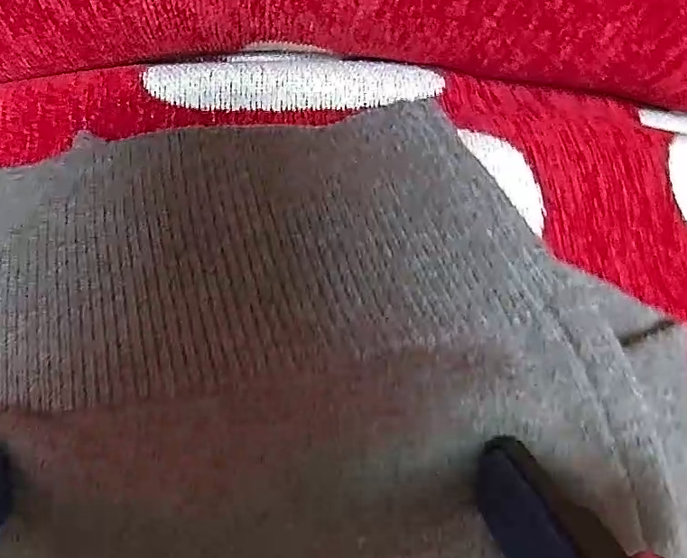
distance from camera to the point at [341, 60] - 18 centimetres
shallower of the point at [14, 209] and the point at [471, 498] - the point at [471, 498]
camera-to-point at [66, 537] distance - 10 centimetres
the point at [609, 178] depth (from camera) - 17 centimetres
